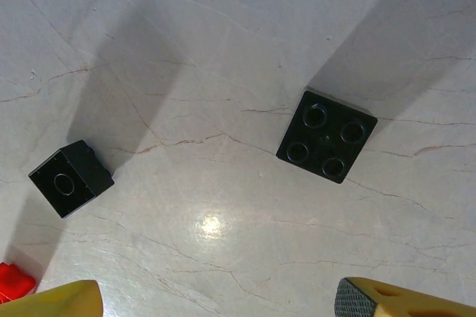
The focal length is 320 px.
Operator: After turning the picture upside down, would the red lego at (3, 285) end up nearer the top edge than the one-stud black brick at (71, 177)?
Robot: Yes
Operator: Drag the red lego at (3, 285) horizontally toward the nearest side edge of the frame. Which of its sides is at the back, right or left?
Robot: Right
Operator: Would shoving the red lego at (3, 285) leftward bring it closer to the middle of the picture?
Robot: No
